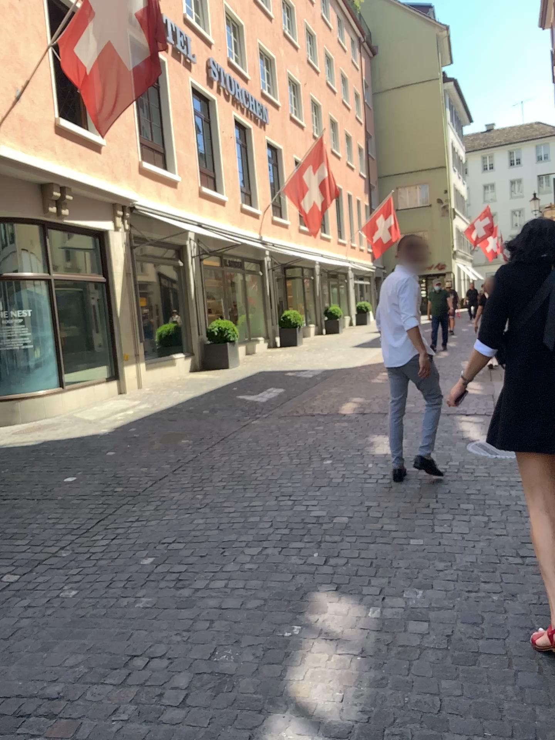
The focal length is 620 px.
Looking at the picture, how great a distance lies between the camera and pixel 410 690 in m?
2.13

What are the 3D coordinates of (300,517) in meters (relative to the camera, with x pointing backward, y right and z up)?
(-3.92, 0.14, -0.95)

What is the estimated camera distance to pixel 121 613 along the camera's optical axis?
2.86m

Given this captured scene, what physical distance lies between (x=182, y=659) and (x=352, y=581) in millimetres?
928

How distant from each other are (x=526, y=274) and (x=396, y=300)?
6.08 feet

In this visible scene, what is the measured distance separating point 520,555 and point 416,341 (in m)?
1.68

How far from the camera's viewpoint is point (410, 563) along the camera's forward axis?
312cm

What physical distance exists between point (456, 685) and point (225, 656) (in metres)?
0.86

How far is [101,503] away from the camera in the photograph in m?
4.67

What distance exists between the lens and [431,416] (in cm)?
438

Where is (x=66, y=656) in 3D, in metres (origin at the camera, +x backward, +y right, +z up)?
(-2.54, -0.87, -1.18)

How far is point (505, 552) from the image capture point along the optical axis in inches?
126

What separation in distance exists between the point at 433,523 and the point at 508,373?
5.01ft

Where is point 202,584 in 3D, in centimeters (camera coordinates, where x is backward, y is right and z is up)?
(-307, -38, -107)

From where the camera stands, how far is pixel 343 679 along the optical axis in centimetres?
220

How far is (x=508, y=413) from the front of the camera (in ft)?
7.90

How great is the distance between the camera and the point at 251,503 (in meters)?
4.29
